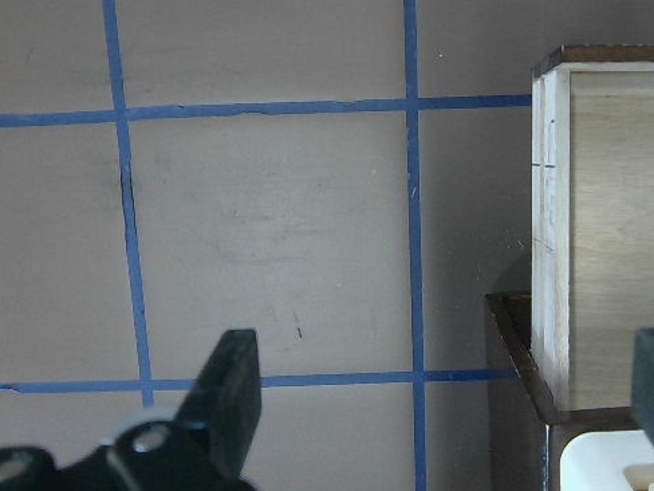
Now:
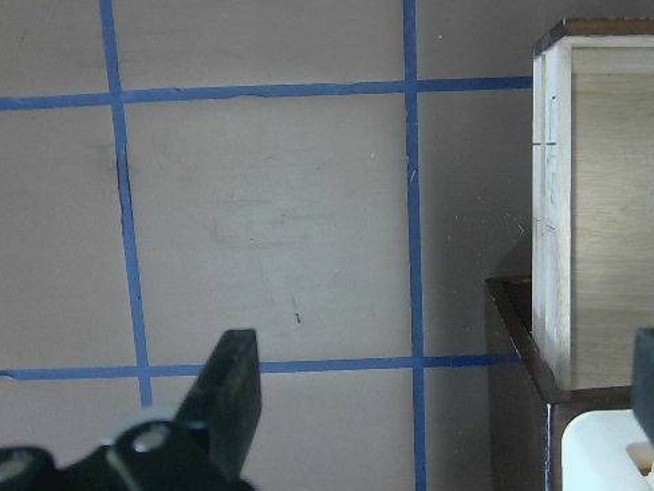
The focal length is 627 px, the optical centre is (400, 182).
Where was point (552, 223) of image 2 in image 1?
[551, 244]
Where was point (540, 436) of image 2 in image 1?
[539, 455]
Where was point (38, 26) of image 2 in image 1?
[44, 44]
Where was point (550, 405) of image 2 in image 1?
[548, 426]
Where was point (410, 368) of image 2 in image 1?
[411, 382]
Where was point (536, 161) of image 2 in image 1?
[535, 182]
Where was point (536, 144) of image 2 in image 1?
[535, 164]
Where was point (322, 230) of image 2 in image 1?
[323, 245]
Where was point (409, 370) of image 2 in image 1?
[409, 385]
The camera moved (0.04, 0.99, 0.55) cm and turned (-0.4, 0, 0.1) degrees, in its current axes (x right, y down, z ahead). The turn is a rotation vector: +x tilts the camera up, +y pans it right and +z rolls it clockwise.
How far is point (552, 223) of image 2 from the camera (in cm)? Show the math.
In image 1: (551, 244)
Lens distortion: small
Without the rotation = (551, 244) rotated by (0.4, 0, -0.1) degrees = (551, 239)
Disparity in y = 239 − 223 = 16 px
Pixels from centre = 239 − 182 = 57 px
Depth = (focal length × move down − pixels from centre × move ahead) ÷ disparity = (627 × 0.99 − 57 × 0.55) ÷ 16 = (620.73 − 31.35) ÷ 16 = 589.38 ÷ 16 = 36.8 cm
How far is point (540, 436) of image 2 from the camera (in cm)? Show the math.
In image 1: (539, 455)
Lens distortion: small
Without the rotation = (539, 455) rotated by (0.4, 0, -0.1) degrees = (539, 450)
Disparity in y = 450 − 436 = 14 px
Pixels from centre = 450 − 182 = 268 px
Depth = (focal length × move down − pixels from centre × move ahead) ÷ disparity = (627 × 0.99 − 268 × 0.55) ÷ 14 = (620.73 − 147.4) ÷ 14 = 473.33 ÷ 14 = 33.8 cm
